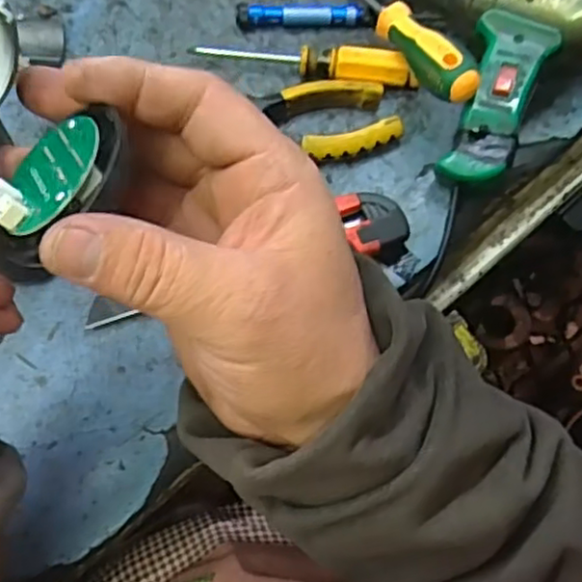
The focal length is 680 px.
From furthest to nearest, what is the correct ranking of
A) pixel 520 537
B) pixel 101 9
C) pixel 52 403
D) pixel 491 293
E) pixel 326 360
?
pixel 491 293
pixel 101 9
pixel 52 403
pixel 520 537
pixel 326 360

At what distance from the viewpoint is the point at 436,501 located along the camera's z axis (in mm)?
241

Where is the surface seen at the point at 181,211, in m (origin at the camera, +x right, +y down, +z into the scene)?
(-0.042, -0.030, 0.260)

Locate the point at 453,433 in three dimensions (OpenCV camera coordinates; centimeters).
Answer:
(5.7, 5.0, 24.0)

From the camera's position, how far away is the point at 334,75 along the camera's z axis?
44.7cm

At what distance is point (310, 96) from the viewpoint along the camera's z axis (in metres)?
0.437

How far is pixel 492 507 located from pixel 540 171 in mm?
270

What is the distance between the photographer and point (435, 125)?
443 mm

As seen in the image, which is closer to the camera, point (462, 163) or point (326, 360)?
point (326, 360)

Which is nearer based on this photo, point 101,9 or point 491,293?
point 101,9

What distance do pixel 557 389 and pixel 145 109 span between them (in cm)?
107.3

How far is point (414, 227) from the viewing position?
16.39 inches

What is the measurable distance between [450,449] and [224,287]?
0.099 m

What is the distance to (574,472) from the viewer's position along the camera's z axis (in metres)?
0.283

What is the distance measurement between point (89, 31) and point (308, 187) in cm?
31.1

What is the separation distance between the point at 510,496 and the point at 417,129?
258 millimetres

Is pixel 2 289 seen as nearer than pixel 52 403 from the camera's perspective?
Yes

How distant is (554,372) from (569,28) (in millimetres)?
861

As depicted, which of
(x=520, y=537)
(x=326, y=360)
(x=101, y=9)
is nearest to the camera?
(x=326, y=360)

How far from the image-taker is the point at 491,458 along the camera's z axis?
25.7 cm

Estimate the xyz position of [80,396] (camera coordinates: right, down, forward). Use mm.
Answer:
(-115, 58, 366)

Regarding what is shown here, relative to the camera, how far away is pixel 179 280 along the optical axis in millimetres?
201

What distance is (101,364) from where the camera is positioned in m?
0.376
